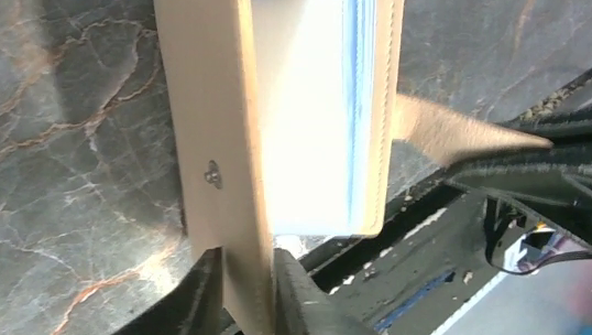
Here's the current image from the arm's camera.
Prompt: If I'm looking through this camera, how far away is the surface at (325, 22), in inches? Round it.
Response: About 6 inches.

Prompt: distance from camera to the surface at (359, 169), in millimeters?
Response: 179 millimeters.

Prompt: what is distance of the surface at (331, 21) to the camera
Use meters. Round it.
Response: I'd estimate 0.16 meters.

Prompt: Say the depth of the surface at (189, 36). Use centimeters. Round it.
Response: 14 centimeters.

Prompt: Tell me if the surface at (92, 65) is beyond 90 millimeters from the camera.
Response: yep

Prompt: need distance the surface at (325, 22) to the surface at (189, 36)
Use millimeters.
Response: The distance is about 44 millimeters.

